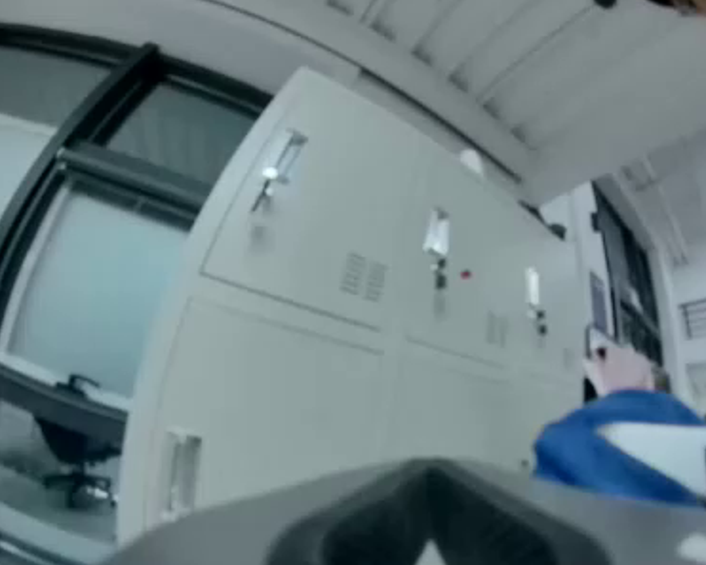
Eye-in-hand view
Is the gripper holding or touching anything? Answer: No, nothing can be seen in the gripper's grasp.
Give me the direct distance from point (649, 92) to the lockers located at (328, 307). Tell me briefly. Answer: Around 1.77 m.
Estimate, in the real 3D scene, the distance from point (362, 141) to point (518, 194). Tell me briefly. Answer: Approximately 1.40 m.
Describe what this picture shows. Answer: A tilted indoor view shows pale metal lockers with keys in some of their doors, beside a dark-framed glass partition, with a person's hand and blue sleeve at the right.
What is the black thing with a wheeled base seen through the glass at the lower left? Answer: An office chair
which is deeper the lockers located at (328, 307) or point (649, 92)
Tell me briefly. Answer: The more distant is point (649, 92).
